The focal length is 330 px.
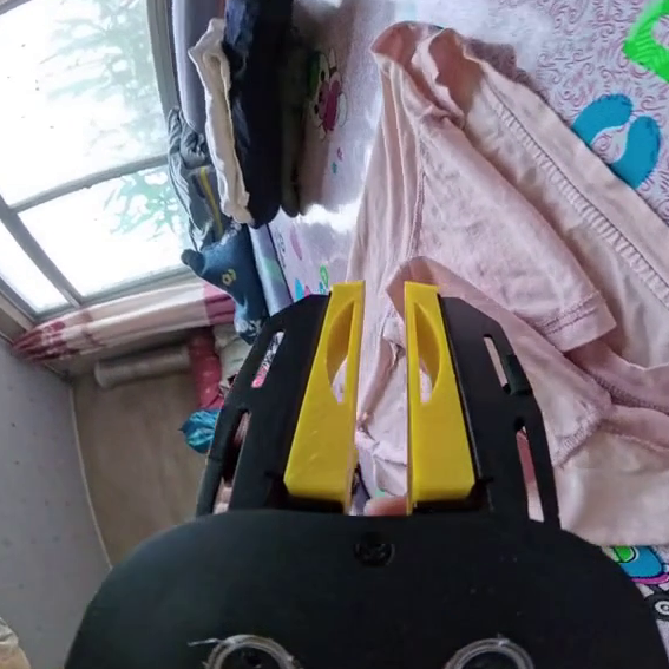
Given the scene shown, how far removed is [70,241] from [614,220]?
2892 millimetres

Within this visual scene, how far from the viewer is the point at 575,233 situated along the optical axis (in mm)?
123

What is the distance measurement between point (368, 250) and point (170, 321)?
2398 mm

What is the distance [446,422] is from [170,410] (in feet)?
10.070

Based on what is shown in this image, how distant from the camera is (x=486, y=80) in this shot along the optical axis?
0.131 m

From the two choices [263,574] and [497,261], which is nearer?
[263,574]

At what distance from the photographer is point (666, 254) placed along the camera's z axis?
8.4 cm

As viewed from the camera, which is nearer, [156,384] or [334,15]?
[334,15]

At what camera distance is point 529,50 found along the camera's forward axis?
0.340 ft

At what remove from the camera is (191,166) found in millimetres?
1060

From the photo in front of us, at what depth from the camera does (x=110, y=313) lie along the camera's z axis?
7.459 ft

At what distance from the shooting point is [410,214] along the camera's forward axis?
0.244 metres

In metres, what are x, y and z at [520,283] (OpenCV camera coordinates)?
(0.101, -0.026, 0.162)

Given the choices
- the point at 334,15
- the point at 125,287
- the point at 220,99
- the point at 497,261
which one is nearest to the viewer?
the point at 497,261

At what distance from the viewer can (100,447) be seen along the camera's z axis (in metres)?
2.492

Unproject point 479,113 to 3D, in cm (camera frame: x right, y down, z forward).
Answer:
(8.1, -12.3, 14.9)

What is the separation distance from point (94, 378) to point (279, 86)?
331.9 cm

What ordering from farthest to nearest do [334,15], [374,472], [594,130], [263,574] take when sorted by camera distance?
[374,472] > [334,15] > [594,130] > [263,574]

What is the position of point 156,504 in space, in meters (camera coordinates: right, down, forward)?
(-1.459, 1.402, 2.367)

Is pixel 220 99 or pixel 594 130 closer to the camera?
pixel 594 130

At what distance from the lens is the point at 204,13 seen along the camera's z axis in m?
0.624

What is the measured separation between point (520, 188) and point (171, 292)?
2627mm

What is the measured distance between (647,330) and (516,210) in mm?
86
